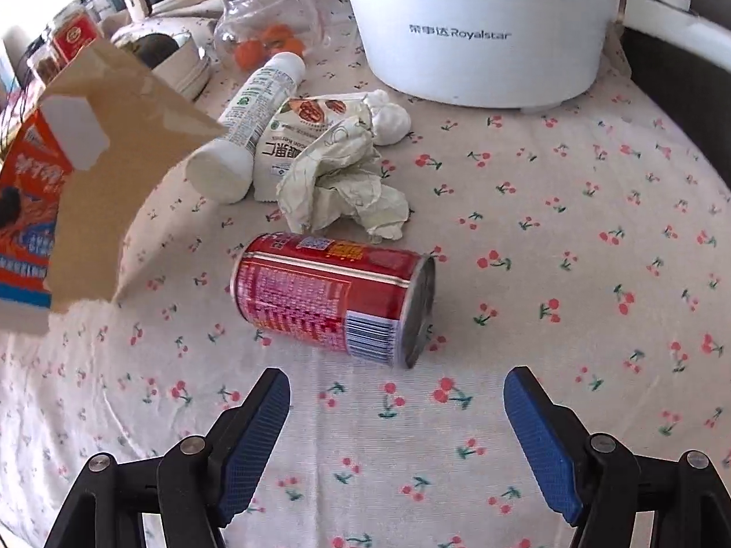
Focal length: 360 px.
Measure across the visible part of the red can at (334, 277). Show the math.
True size ≈ 4.5 cm
Edge pixels: (320, 345), (343, 240)
Apparent size = sqrt((343 - 320)^2 + (345 - 240)^2) = 107 px
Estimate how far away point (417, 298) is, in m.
0.138
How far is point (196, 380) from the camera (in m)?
0.178
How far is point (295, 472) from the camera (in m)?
0.149
